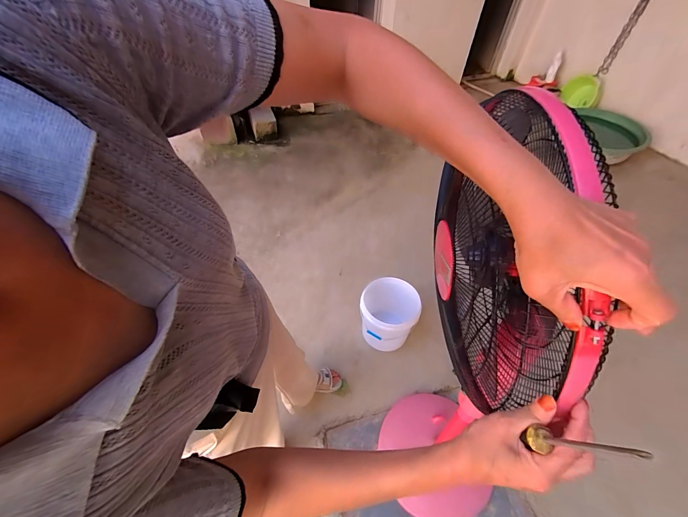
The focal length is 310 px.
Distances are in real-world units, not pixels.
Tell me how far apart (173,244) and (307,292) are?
1.49m

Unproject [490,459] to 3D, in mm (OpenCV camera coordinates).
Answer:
(146, 199, 307)

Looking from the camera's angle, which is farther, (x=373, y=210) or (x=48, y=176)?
(x=373, y=210)

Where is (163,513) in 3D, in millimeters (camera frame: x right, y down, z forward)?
(-136, 192, 233)

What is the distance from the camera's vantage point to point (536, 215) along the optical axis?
0.24 meters

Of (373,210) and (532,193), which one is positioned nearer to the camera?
(532,193)

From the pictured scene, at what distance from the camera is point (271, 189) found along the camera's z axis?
2356 mm

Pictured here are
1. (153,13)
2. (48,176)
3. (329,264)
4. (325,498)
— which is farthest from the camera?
(329,264)

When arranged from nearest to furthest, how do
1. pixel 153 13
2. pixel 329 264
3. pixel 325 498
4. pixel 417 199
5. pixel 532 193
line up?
pixel 153 13, pixel 532 193, pixel 325 498, pixel 329 264, pixel 417 199

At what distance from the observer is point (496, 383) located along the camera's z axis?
0.56m

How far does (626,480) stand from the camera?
1.19 metres

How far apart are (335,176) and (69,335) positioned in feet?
7.95

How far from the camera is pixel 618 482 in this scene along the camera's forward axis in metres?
1.19

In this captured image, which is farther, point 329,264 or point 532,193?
point 329,264

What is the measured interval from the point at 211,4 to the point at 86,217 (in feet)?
0.51

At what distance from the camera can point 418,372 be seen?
138.2 cm

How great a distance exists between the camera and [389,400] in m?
1.32

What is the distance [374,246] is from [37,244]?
69.58 inches

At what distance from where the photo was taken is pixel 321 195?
92.59 inches

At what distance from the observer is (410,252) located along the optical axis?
1.81 meters

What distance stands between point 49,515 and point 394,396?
4.298 feet

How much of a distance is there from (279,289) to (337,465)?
1404 mm

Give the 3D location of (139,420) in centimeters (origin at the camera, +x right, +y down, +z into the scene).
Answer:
(-13.0, 10.3, 19.6)
